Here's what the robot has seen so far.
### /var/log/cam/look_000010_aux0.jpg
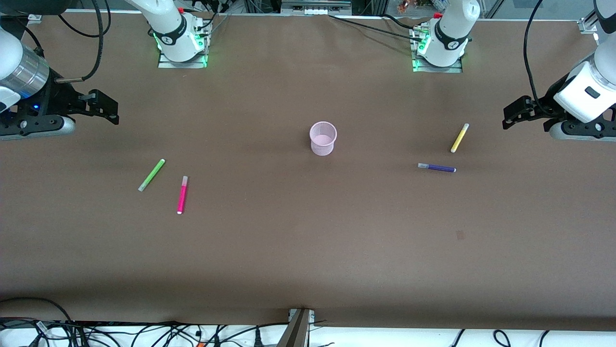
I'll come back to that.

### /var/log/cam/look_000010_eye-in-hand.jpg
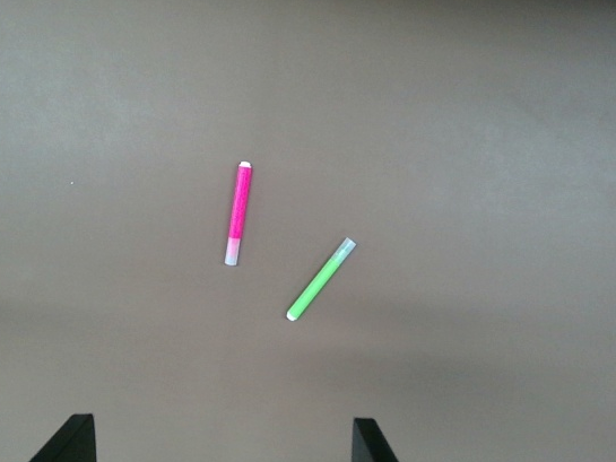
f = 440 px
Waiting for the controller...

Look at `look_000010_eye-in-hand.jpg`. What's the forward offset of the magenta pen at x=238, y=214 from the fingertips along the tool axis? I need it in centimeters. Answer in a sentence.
Along the tool axis, the magenta pen at x=238, y=214 sits beyond the tool tip by 40.7 cm.
